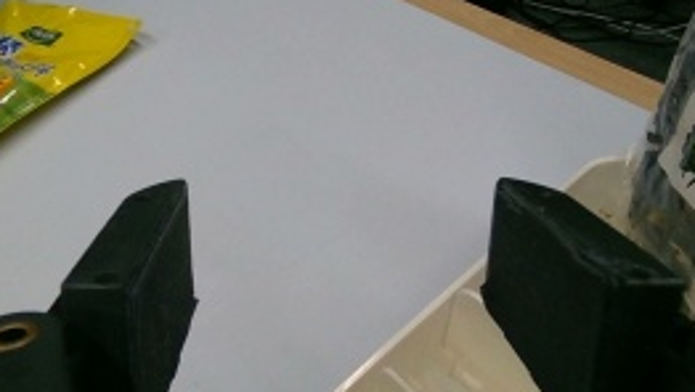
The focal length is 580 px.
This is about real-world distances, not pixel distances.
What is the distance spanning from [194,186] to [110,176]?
0.178ft

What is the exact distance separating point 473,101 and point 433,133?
0.163 ft

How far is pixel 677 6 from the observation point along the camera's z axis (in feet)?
6.37

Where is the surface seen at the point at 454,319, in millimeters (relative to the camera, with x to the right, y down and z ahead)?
(43, 50, 240)

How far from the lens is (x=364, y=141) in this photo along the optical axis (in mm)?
382

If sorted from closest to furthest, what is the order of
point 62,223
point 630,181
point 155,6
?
1. point 630,181
2. point 62,223
3. point 155,6

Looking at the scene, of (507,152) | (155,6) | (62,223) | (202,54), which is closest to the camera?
(62,223)

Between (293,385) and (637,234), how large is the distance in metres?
0.17

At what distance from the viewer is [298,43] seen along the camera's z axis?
1.516 ft

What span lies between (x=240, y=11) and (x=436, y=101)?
19.9 cm

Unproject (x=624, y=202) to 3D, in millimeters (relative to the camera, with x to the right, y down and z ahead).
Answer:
(131, 3, 288)

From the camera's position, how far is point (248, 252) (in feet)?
1.02

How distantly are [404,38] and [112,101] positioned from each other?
0.24 meters

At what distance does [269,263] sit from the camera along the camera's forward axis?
12.05 inches

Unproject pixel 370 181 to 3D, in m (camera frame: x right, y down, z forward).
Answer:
(0.013, -0.009, 0.356)

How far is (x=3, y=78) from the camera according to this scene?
381 mm

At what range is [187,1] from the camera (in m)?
0.50

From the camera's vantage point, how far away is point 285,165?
14.22 inches

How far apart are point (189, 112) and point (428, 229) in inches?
7.21

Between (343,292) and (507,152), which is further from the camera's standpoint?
(507,152)

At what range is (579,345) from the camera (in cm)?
7.8

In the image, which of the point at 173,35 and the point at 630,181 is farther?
the point at 173,35

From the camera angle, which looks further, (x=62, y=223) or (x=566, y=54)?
(x=566, y=54)
